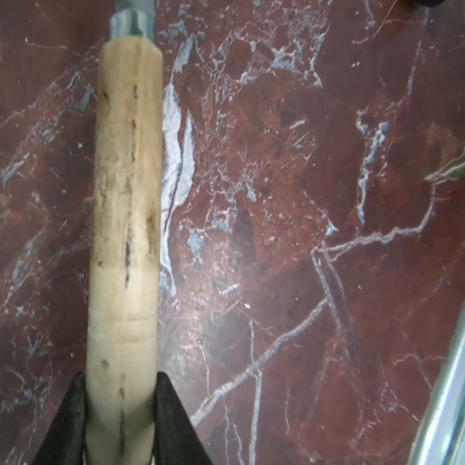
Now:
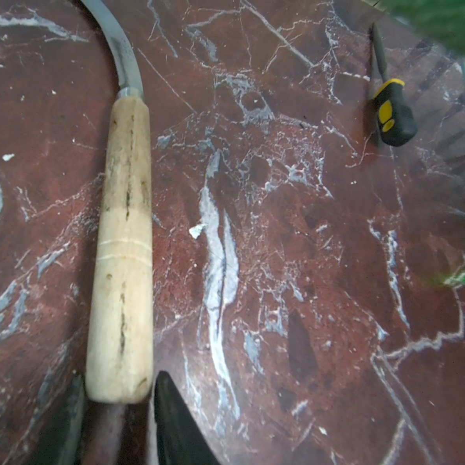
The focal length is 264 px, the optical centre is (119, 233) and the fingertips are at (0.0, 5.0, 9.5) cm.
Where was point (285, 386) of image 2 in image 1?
[221, 273]
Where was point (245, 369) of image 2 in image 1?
[186, 260]
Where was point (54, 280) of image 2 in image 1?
[18, 189]
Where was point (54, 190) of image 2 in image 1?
[10, 101]
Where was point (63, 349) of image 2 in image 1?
[29, 245]
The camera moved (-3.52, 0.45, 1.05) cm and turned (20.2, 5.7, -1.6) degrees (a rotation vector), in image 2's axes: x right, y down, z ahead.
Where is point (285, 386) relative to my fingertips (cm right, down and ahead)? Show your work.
In image 1: (221, 273)
Lens distortion: small
Without the rotation = (221, 273) rotated by (-20.2, -5.7, 1.6) degrees = (200, 378)
Parallax in x = 200 - 285 = -85 px
Pixels from centre = 200 - 119 = 81 px
Depth = (focal length × move right - pixels from centre × move ahead) / parallax = (264 × (-3.52) - 81 × 1.05) / (-85) = (-929.28 - 85.05) / (-85) = -1014.33 / (-85) = 11.9 cm
Right of the camera ≈ 7.5 cm
Down from the camera ≈ 6.5 cm
Offset = (right, down, depth) - fingertips = (7.5, 6.5, 11.9) - (0.0, 5.0, 9.5) = (7.5, 1.5, 2.4) cm
Would closing now pinch that exact spot? no
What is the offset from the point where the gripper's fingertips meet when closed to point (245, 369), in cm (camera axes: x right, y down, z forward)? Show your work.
In image 1: (186, 260)
Lens distortion: small
Without the rotation = (186, 260) rotated by (-20.2, -5.7, 1.6) degrees = (162, 362)
Parallax in x = 162 - 245 = -83 px
Pixels from centre = 162 - 119 = 43 px
Depth = (focal length × move right - pixels from centre × move ahead) / parallax = (264 × (-3.52) - 43 × 1.05) / (-83) = (-929.28 - 45.15) / (-83) = -974.43 / (-83) = 11.7 cm
Right of the camera ≈ 5.6 cm
Down from the camera ≈ 5.7 cm
Offset = (right, down, depth) - fingertips = (5.6, 5.7, 11.7) - (0.0, 5.0, 9.5) = (5.6, 0.7, 2.2) cm
Would closing now pinch that exact spot? no
